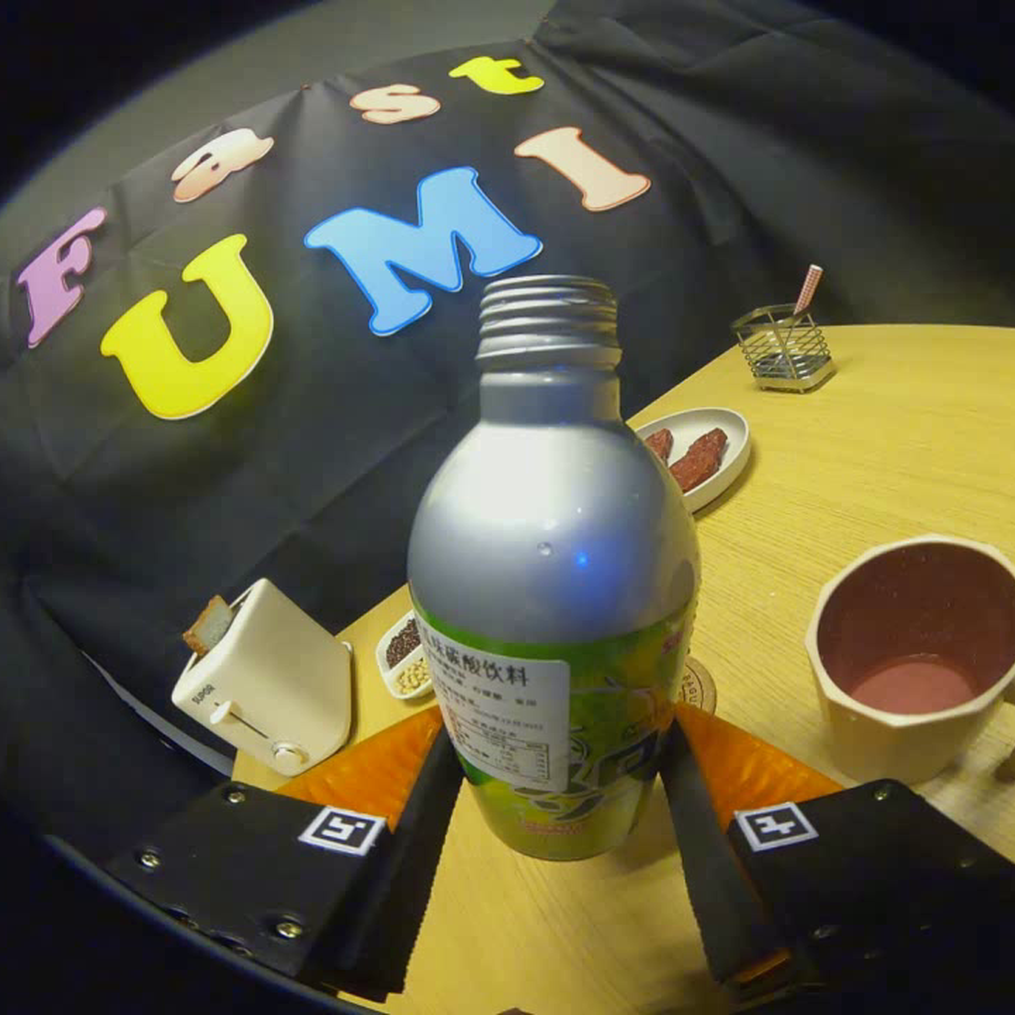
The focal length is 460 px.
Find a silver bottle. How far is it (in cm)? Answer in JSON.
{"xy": [551, 537], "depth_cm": 7.6}
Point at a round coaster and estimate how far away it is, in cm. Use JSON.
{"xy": [695, 681], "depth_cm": 24.7}
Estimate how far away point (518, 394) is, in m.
0.081
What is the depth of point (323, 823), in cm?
6.2
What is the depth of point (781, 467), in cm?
39.6
